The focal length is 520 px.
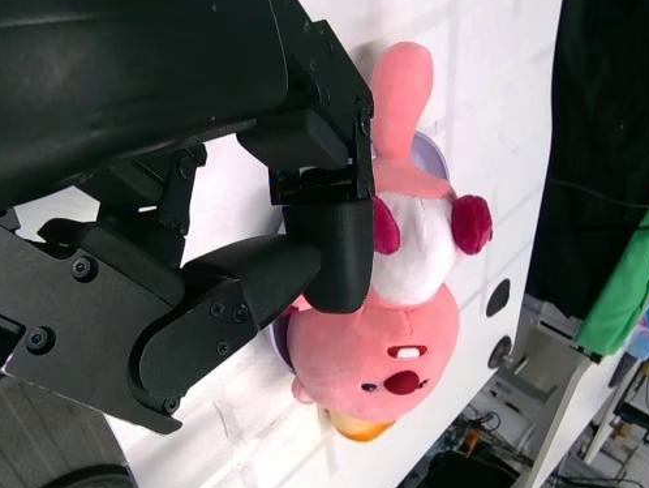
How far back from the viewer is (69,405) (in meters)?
1.125

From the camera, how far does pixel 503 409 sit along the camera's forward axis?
2.635 meters

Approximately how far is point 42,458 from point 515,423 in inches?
85.59

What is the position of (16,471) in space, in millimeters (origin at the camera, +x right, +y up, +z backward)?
(-680, -503, -1096)

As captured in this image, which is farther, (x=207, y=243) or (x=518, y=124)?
(x=518, y=124)

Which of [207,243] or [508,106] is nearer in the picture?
[207,243]

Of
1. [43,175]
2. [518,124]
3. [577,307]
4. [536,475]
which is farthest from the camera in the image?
[536,475]

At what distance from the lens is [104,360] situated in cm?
8.7

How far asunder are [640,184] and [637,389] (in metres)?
2.481

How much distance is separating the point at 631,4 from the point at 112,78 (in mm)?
867

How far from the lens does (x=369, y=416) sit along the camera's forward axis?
0.353 m

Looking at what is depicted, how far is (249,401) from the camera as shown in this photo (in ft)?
1.309

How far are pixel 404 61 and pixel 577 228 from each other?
0.769 m

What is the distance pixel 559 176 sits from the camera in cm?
91.4

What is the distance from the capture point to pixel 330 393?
33.9 centimetres

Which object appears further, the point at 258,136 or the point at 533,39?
the point at 533,39

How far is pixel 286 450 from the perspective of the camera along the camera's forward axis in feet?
1.551

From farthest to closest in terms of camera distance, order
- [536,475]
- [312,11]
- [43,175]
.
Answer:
[536,475], [312,11], [43,175]

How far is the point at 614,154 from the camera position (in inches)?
33.02

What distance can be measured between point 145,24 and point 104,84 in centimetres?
1.0

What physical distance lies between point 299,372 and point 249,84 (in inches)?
11.41

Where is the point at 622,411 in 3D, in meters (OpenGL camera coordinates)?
(1.597, -0.901, -2.847)

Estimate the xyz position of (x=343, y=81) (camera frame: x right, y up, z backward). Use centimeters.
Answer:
(0.5, 4.1, -13.2)
